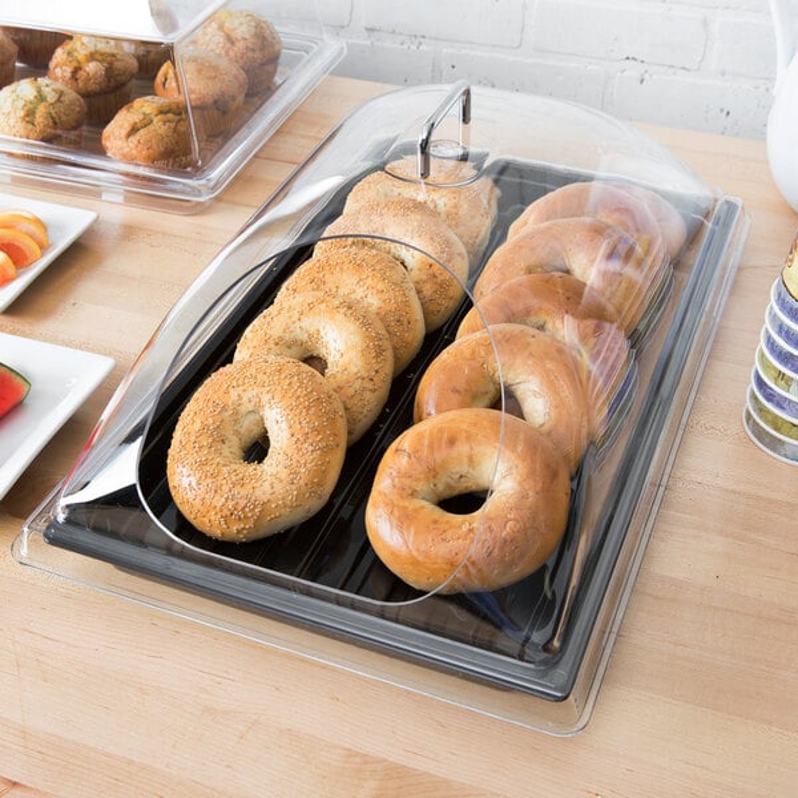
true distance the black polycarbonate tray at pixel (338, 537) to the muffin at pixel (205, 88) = 54 centimeters
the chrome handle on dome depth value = 106 centimeters
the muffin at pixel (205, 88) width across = 8 centimeters
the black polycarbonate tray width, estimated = 30 centimeters
